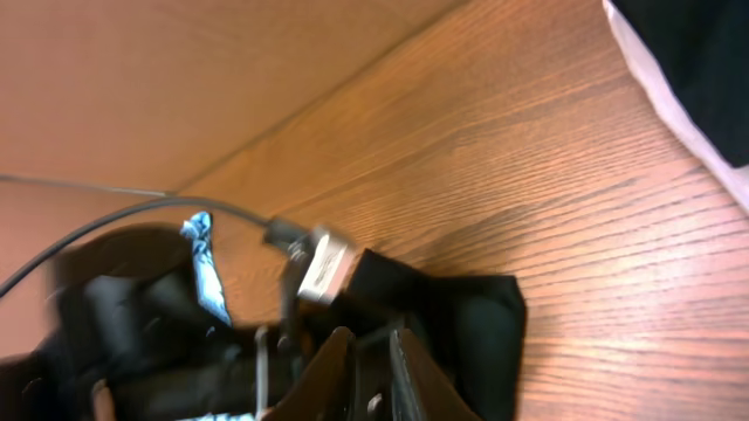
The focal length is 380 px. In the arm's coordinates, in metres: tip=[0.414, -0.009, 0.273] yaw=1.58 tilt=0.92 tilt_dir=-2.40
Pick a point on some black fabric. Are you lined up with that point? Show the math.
Black fabric: pixel (693, 30)
Spot straight below the gripper: (605, 306)
Offset right in the picture ≈ 0.076 m
Offset up in the picture ≈ 0.156 m
Picture right, in the arm's axes = (cos(yaw), sin(yaw)) = (cos(1.58), sin(1.58)) = (-0.009, 1.000)
Picture up, in the arm's axes = (-sin(yaw), cos(yaw)) = (-1.000, -0.009)
Move = offset right × picture right + offset up × picture up = 0.076 × (-0.009, 1.000) + 0.156 × (-1.000, -0.009) = (-0.157, 0.075) m
New position = tip + move = (0.414, -0.009) + (-0.157, 0.075) = (0.257, 0.066) m
Distance to move = √((-0.157)² + 0.075²) = 0.174 m
Lined up (within 0.02 m)? 0.174 ≥ 0.02, so no
